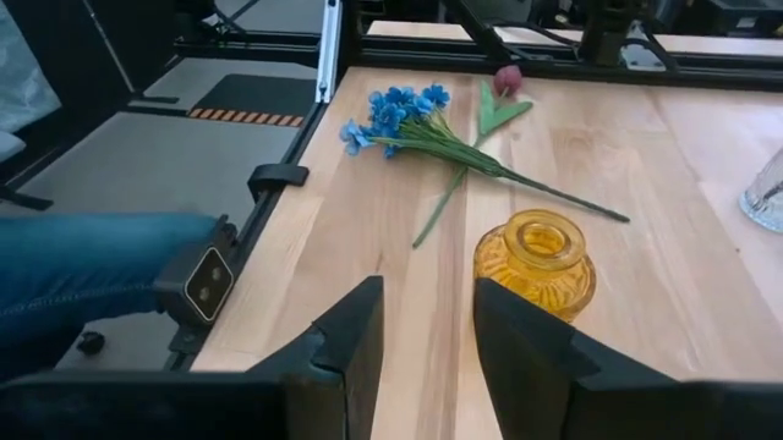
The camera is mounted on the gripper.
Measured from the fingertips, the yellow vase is 12.6 centimetres away.
